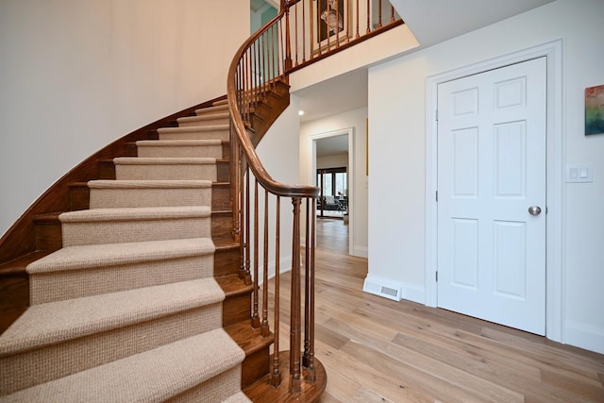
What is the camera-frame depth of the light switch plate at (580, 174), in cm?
161.2
